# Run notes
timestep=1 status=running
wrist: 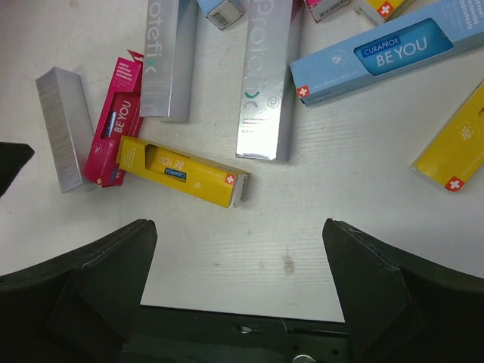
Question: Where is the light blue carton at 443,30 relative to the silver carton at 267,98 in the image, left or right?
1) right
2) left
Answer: 1)

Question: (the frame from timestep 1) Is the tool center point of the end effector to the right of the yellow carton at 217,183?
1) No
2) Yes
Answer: 2)

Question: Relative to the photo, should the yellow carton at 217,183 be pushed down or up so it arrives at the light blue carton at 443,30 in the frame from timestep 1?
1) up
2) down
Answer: 1)

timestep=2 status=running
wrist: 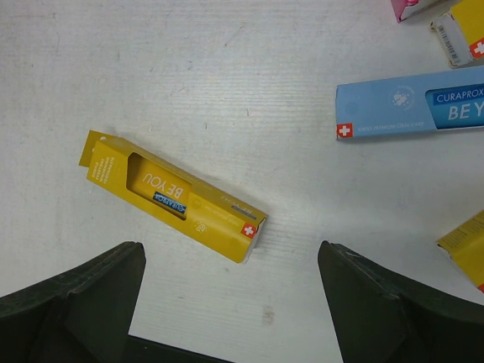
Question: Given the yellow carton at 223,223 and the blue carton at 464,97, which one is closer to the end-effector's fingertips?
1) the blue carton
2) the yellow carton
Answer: 2)

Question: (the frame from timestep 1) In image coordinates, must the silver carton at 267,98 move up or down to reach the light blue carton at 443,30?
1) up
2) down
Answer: 1)

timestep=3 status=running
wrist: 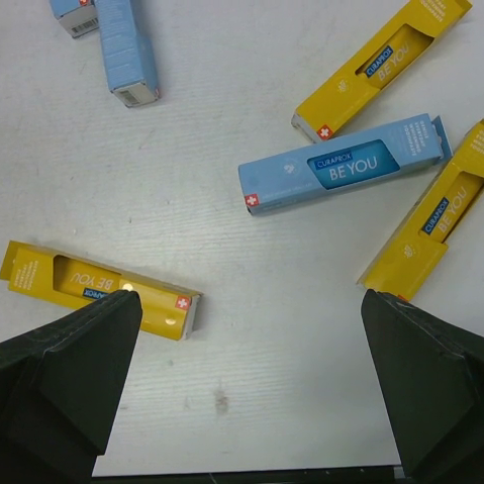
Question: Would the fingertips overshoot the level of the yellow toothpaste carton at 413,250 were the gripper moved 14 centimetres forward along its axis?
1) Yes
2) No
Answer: 1)

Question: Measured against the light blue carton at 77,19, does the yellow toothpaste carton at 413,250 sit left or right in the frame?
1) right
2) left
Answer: 1)

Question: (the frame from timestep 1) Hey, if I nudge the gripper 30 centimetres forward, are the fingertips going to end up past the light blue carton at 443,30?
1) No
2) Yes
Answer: 2)

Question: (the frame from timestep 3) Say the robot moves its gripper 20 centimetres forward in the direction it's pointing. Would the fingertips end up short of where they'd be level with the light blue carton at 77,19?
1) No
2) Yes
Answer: 2)

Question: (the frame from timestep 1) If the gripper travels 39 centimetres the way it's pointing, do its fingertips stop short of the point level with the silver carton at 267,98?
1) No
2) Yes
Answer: 1)

